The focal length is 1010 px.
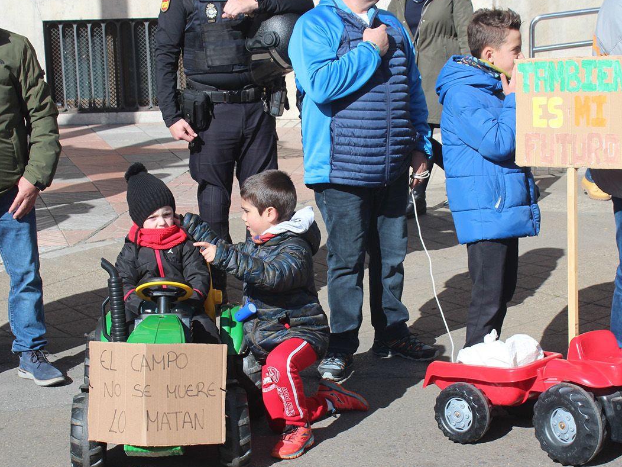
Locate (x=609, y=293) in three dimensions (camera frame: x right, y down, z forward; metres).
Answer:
(1.93, 0.39, 6.44)

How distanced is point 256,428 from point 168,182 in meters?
5.75

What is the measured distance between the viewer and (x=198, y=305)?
14.7ft

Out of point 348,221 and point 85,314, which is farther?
point 85,314

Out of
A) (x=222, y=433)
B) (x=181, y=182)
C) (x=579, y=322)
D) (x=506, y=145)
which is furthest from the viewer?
(x=181, y=182)

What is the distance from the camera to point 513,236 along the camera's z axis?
481 centimetres

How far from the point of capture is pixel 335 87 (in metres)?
4.88

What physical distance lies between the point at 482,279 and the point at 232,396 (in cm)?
148

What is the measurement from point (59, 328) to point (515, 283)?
2.84 metres

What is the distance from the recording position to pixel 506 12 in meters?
4.80

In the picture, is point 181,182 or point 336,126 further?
point 181,182

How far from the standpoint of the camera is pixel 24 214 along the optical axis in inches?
209

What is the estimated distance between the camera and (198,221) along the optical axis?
4.49 m

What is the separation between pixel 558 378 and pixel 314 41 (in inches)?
79.6

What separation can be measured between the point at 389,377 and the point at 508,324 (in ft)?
3.54

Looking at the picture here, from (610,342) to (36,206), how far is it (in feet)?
21.1

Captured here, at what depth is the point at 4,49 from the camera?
17.1 ft

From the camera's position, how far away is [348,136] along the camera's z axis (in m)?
5.02

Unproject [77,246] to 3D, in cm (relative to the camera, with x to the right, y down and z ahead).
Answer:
(-180, 10, 785)

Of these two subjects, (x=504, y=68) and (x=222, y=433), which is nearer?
(x=222, y=433)

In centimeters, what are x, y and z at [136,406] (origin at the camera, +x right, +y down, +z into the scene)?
(-65, 65, 381)

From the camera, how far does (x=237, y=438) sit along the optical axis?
4.03m

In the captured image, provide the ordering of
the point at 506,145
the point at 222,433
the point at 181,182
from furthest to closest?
1. the point at 181,182
2. the point at 506,145
3. the point at 222,433
